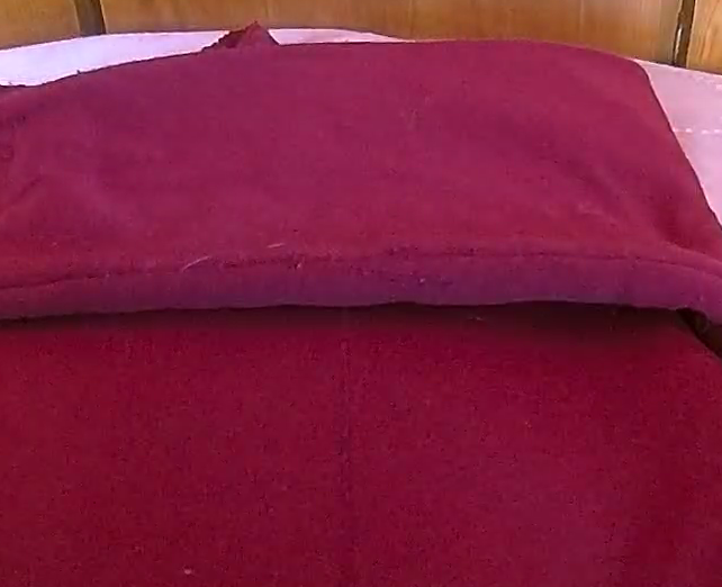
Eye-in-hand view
Pick the farther one: point (355, 77) or point (159, 259).
point (355, 77)
Which object lies further away from the lens, point (90, 236) or point (371, 429)?
point (90, 236)
Not the pixel distance, the real one: how far is point (316, 209) from point (648, 424)? Measure in centimetres. Digits only.
8.5
Tell me the distance from the viewpoint to point (81, 61). Measure in centimetres. Digits only.
36.6
Distance of point (648, 424) from the lens? Measure in centimetres. Digits only.
12.7
